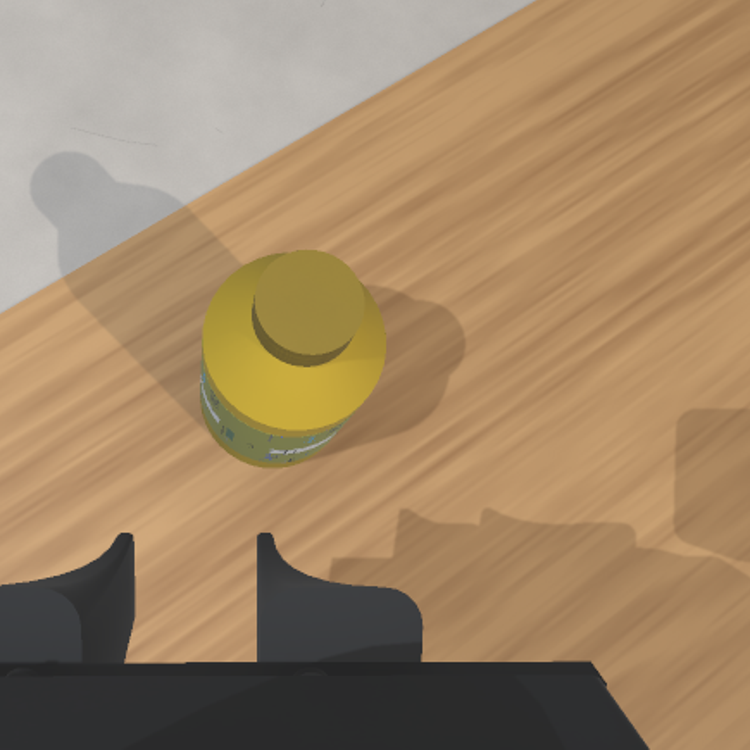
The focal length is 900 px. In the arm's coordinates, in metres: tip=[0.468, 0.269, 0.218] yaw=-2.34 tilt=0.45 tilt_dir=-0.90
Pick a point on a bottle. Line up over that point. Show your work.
Bottle: at (288, 356)
Spot straight below the gripper: (193, 587)
Gap right in the image ≈ 0.024 m
Gap up in the image ≈ 0.060 m
Image right, in the arm's axes = (cos(yaw), sin(yaw)) = (cos(-2.34), sin(-2.34)) = (-0.696, -0.718)
Image up, in the arm's axes = (-sin(yaw), cos(yaw)) = (0.718, -0.696)
Move = gap right · image right + gap up · image up = 0.024 · (-0.696, -0.718) + 0.060 · (0.718, -0.696) = (0.026, -0.059) m
Target = tip + move = (0.468, 0.269) + (0.026, -0.059) = (0.494, 0.210) m
Distance to move = √(0.026² + (-0.059)²) = 0.064 m
Already lined up (within 0.02 m)? 0.064 ≥ 0.02, so no
